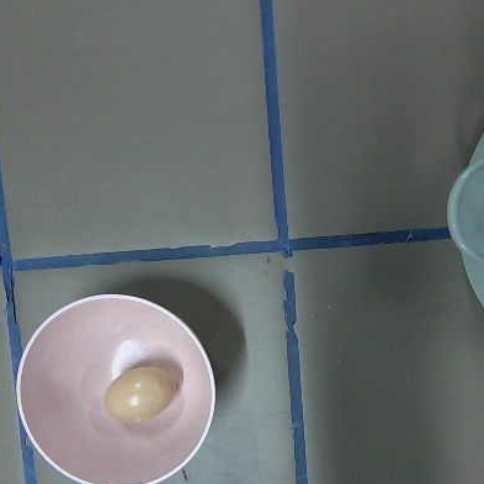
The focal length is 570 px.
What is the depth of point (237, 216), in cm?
48.0
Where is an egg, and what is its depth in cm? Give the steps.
Pixel: (141, 393)
Edges: (105, 394), (175, 394)
Size in the image = 175 − 105 = 70 px
Physical size ≈ 5.6 cm
Distance from the camera = focal length × physical size ÷ size in the image = 570 × 5.6 ÷ 70 = 45.6 cm
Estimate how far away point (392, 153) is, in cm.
47.0
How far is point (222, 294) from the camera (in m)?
0.49
